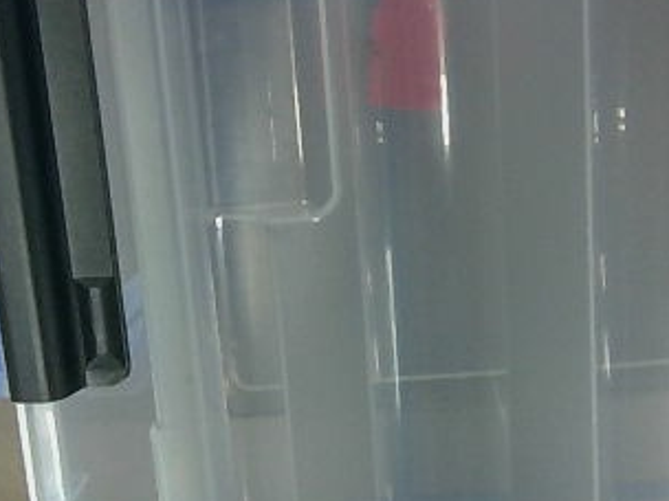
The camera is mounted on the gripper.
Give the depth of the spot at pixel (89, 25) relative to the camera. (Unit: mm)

267 mm.

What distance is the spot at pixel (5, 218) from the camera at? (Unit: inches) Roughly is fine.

10 in.

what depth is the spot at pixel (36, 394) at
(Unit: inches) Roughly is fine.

11 in.

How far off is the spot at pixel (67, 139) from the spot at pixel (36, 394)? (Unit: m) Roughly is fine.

0.07 m.

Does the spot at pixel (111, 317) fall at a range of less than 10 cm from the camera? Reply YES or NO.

NO.

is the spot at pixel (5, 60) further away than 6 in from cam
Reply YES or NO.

YES.

